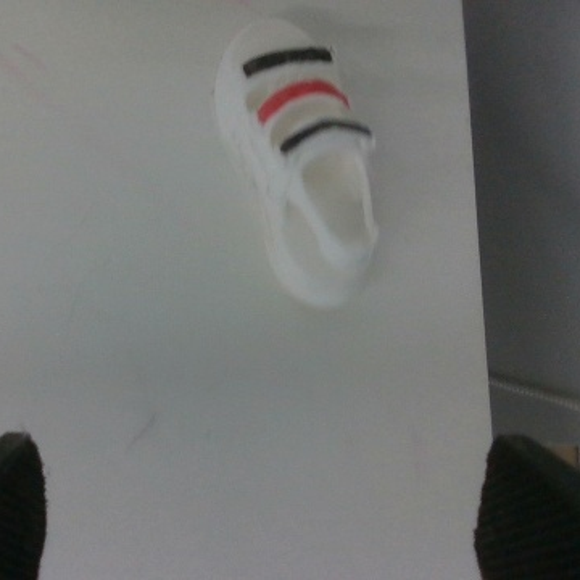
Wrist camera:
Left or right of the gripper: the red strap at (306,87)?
The red strap at (306,87)? right.
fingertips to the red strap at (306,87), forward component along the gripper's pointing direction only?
Roughly 20.8 centimetres ahead of the tips.
